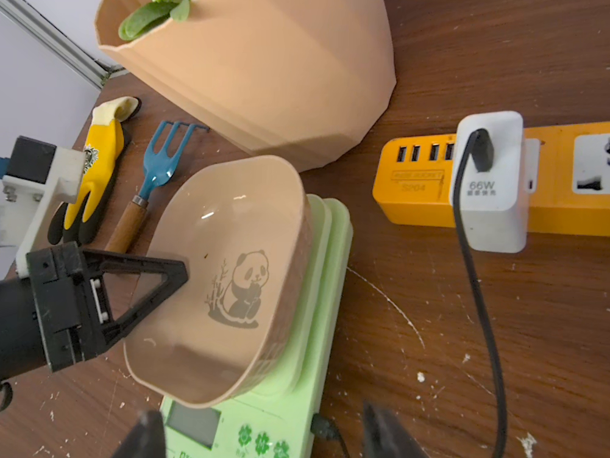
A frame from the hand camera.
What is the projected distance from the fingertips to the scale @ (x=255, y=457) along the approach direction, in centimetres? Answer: 8.6 centimeters
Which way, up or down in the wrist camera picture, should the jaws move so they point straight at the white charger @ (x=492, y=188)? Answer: up
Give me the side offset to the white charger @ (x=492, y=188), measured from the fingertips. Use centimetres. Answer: right by 10.8 centimeters
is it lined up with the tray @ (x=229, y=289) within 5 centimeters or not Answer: nope
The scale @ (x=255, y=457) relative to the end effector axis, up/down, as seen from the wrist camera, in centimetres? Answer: down by 13.8 centimeters
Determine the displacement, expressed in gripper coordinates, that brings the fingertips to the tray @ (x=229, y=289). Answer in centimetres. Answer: left by 1.7 centimeters, then down by 9.6 centimeters, then forward by 17.4 centimeters
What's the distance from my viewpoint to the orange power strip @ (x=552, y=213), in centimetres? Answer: 21.5 centimeters
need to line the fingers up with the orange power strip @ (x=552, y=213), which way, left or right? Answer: right
